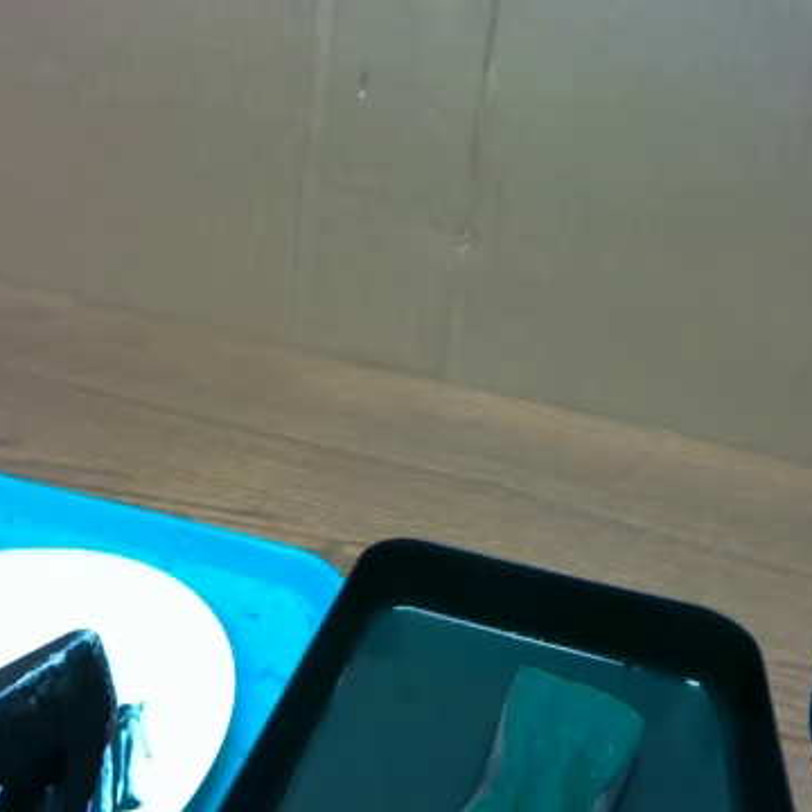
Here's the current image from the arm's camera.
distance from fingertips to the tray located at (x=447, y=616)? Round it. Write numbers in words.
twenty-eight centimetres
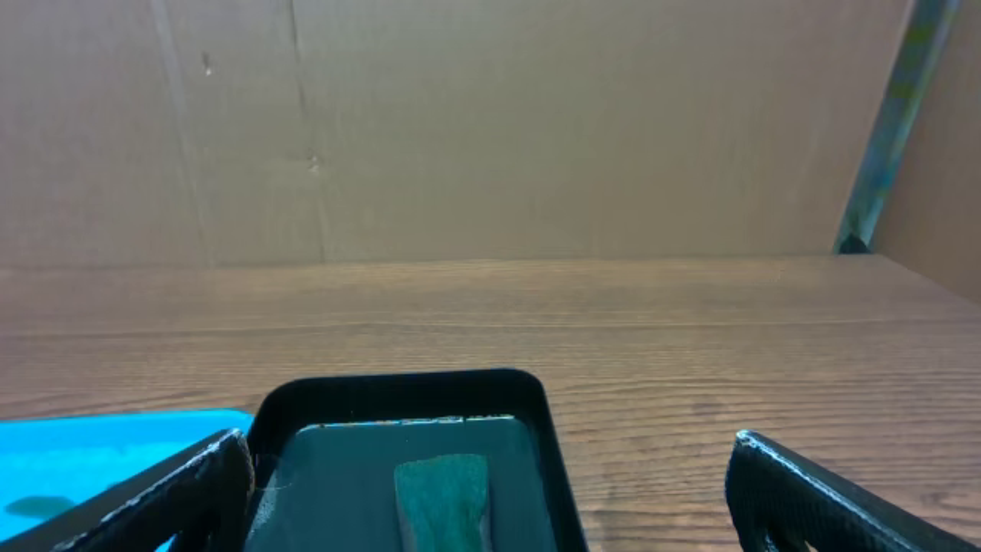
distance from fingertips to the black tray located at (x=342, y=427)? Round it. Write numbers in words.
twenty-nine centimetres
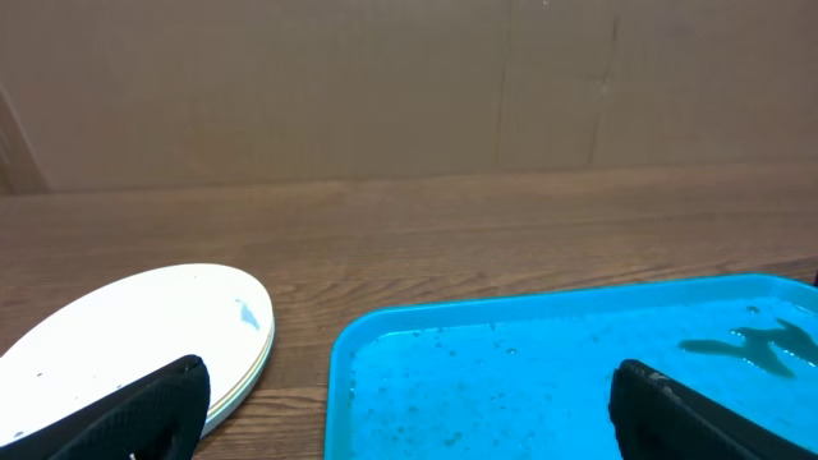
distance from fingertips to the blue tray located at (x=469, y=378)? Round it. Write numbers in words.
twenty-one centimetres
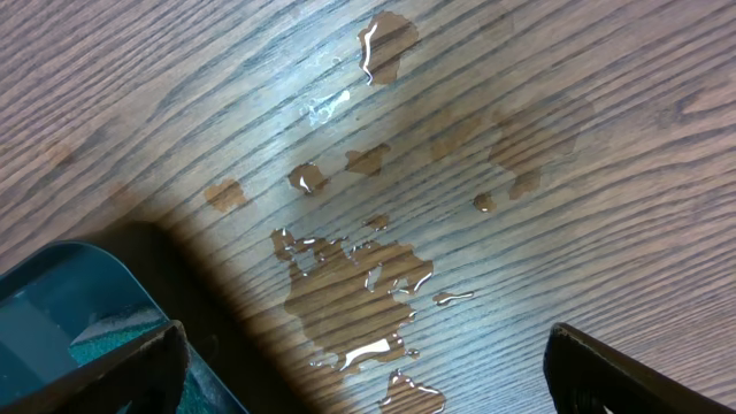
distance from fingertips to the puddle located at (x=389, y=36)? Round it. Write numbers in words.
thirteen centimetres
